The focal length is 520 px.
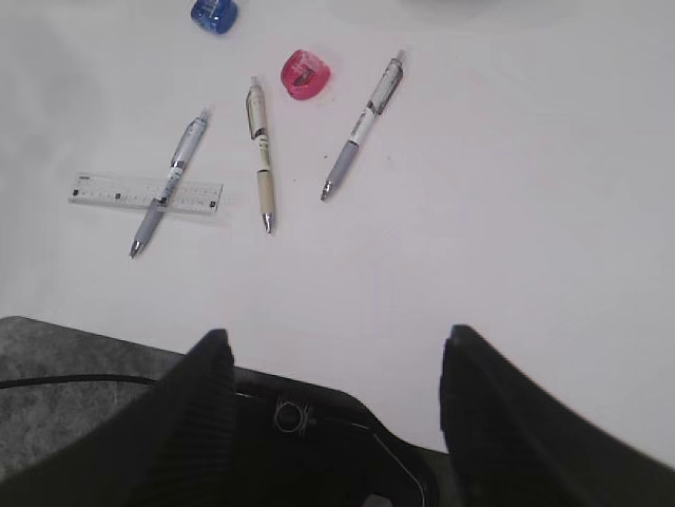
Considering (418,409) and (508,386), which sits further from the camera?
(418,409)

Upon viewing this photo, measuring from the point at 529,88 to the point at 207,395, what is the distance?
40.5 centimetres

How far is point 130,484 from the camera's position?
64 mm

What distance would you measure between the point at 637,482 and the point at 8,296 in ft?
1.775

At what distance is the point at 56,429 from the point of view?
1267 millimetres

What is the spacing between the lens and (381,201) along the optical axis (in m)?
0.429

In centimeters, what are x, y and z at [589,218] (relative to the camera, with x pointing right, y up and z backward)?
(18.8, 1.2, -39.2)

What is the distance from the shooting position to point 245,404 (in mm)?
964

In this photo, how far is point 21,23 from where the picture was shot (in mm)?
561

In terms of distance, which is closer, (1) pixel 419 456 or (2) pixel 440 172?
(2) pixel 440 172

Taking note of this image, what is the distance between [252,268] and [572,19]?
33.8cm

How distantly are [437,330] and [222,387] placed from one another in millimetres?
310

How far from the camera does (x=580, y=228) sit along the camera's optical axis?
1.285ft

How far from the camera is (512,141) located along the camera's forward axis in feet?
1.373

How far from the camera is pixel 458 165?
0.423 metres

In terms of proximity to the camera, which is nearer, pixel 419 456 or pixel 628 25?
pixel 628 25

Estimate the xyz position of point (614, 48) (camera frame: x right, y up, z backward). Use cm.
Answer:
(22.1, 14.9, -42.0)

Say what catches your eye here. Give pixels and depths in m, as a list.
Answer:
- table (506,189): 0.410 m
